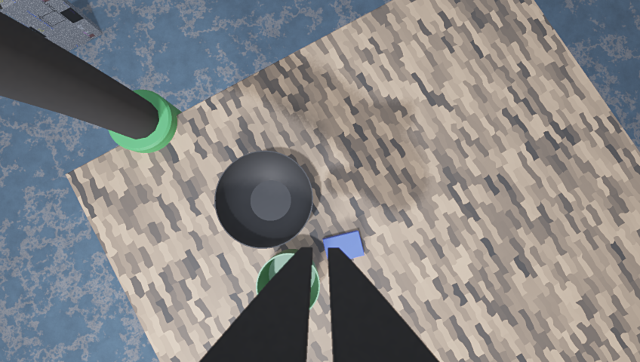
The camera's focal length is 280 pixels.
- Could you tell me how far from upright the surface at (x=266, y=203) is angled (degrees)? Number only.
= 90
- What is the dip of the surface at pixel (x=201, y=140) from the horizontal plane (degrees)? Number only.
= 0
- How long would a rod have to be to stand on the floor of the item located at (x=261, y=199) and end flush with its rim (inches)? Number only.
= 2.2
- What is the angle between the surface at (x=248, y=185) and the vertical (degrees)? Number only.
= 52
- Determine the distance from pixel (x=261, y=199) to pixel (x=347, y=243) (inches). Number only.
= 5.4
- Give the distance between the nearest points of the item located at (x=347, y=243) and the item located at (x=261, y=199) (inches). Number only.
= 1.5
